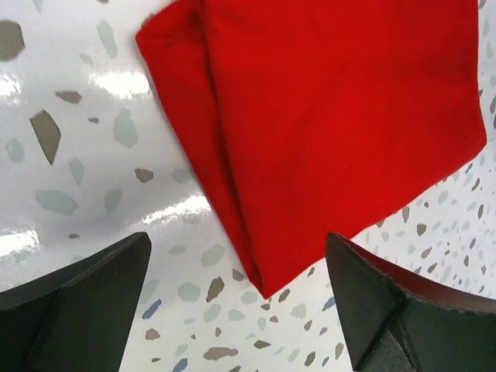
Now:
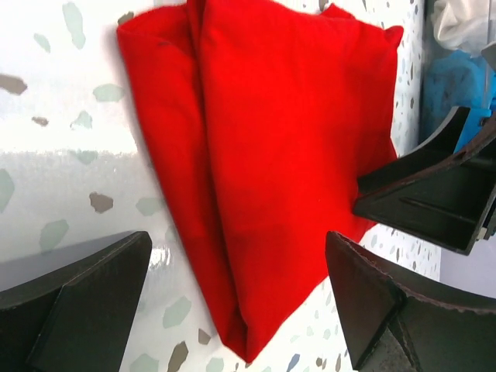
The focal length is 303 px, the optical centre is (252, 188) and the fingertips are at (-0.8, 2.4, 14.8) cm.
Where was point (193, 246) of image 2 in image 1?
[220, 206]
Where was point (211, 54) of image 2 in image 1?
[216, 43]
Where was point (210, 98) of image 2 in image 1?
[219, 85]
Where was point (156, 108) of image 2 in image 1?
[175, 98]
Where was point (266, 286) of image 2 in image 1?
[283, 242]
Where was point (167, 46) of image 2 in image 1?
[175, 45]
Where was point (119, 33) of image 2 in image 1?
[138, 41]
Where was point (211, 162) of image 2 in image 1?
[226, 139]
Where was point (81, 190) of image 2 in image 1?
[128, 167]
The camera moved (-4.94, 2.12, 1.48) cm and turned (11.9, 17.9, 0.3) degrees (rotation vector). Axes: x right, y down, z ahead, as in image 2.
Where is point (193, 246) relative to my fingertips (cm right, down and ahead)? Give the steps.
In image 1: (220, 206)
Lens distortion: small
Corrected for the turn = (220, 206) rotated by (-11.9, -17.9, -0.3) degrees = (114, 277)
Shift in x = 114 - 193 = -79 px
Pixels from centre = 114 - 252 = -138 px
Depth = (focal length · move right - pixels from centre · move ahead) / shift = (303 · (-4.94) - (-138) · 1.48) / (-79) = (-1496.82 - (-204.24)) / (-79) = -1292.58 / (-79) = 16.4 cm
Right of the camera = (x - centre x) · depth / focal length = (193 - 252) · 16.4 / 303 = -3.2 cm
Down from the camera = (y - centre y) · depth / focal length = (246 - 188) · 16.4 / 303 = 3.1 cm
Offset = (right, down, depth) - fingertips = (-3.2, 3.1, 16.4) - (-0.8, 2.4, 14.8) = (-2.4, 0.7, 1.6) cm
Would the fingertips close on that exact spot? maybe
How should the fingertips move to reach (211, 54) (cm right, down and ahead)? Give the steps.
In image 1: (216, 43)
Lens distortion: small
Corrected for the turn = (216, 43) rotated by (-11.9, -17.9, -0.3) degrees = (119, 106)
Shift in x = 119 - 211 = -92 px
Pixels from centre = 119 - 252 = -133 px
Depth = (focal length · move right - pixels from centre · move ahead) / shift = (303 · (-4.94) - (-133) · 1.48) / (-92) = (-1496.82 - (-196.84)) / (-92) = -1299.98 / (-92) = 14.1 cm
Right of the camera = (x - centre x) · depth / focal length = (211 - 252) · 14.1 / 303 = -1.9 cm
Down from the camera = (y - centre y) · depth / focal length = (54 - 188) · 14.1 / 303 = -6.2 cm
Offset = (right, down, depth) - fingertips = (-1.9, -6.2, 14.1) - (-0.8, 2.4, 14.8) = (-1.1, -8.6, -0.7) cm
Would the fingertips close on that exact spot? no
